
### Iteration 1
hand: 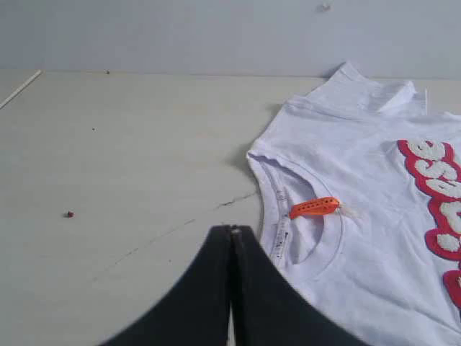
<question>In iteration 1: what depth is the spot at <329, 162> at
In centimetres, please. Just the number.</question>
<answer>44.1</answer>
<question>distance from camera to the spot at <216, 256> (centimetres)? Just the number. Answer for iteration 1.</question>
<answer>9.3</answer>

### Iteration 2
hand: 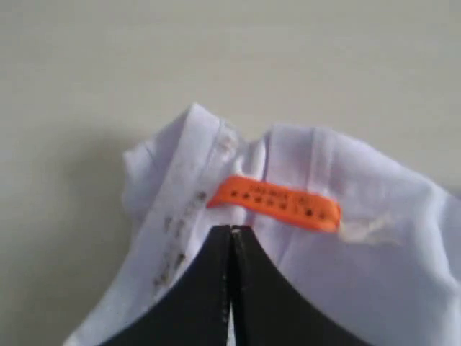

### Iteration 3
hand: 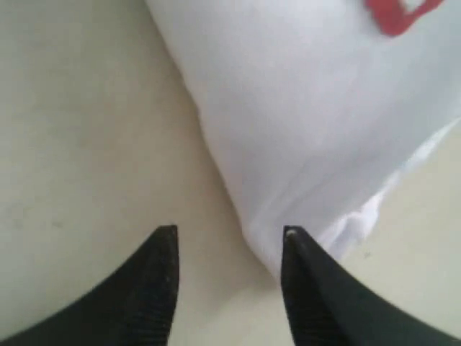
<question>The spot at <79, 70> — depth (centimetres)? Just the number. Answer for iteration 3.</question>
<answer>12.9</answer>
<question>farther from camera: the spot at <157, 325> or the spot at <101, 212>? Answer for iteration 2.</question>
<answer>spot at <101, 212></answer>
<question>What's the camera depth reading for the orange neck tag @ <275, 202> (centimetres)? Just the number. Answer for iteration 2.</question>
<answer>16.3</answer>
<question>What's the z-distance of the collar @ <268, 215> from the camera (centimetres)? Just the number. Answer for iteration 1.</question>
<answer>36.5</answer>
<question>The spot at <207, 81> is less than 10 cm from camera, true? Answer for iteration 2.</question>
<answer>no</answer>
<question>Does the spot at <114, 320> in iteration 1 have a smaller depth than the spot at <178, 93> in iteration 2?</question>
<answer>no</answer>
